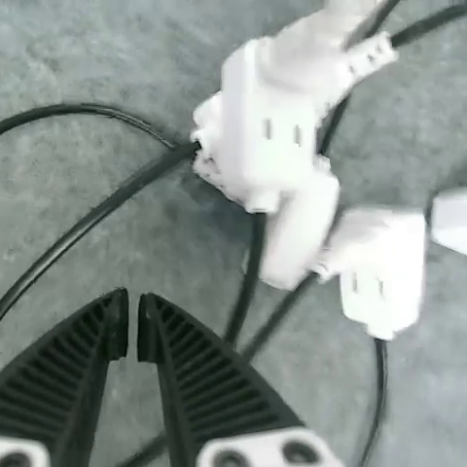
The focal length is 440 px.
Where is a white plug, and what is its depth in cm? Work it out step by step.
Position in the image: (376, 247)
Edges: (366, 327), (371, 208)
Size in pixels = √((371 − 366)² + (327 − 208)²) = 119 px
Physical size ≈ 5.2 cm
Distance = focal length × physical size ÷ size in pixels = 440 × 5.2 ÷ 119 = 19.2 cm
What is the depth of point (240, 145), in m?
0.14
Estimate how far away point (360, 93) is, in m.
0.21
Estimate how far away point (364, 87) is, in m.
0.21
